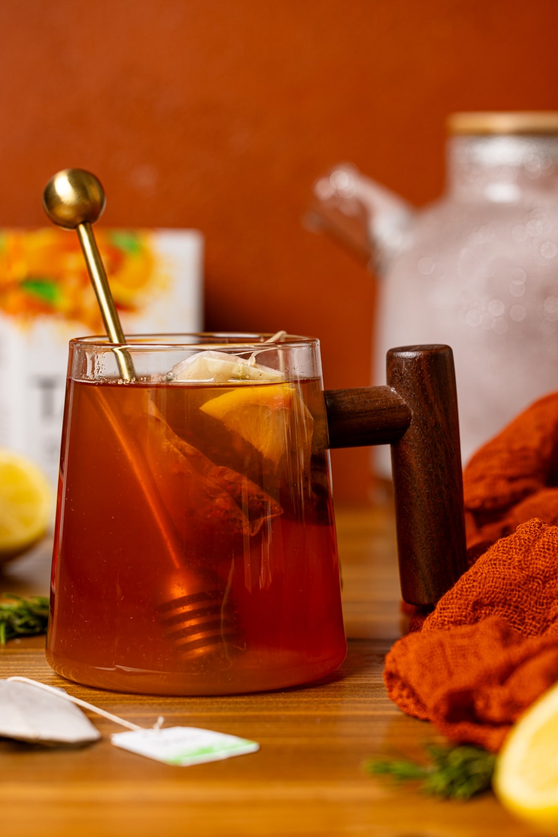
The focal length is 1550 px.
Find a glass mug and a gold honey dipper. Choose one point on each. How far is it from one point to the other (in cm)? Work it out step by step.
Glass mug: at (234, 508), depth ≈ 46.5 cm
Gold honey dipper: at (180, 587), depth ≈ 46.4 cm
Offset in the image plane ≈ 2.8 cm
Depth offset = 46.5 − 46.4 = 0.1 cm
Total distance = √(offset in the image plane² + depth offset²) = √(2.8² + 0.1²) = 2.8 cm
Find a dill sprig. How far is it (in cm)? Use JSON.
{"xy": [443, 771], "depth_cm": 40.4}
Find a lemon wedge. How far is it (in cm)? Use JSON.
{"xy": [264, 417], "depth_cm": 47.1}
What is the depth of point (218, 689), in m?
0.467
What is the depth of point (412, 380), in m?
0.500
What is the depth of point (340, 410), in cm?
49.8
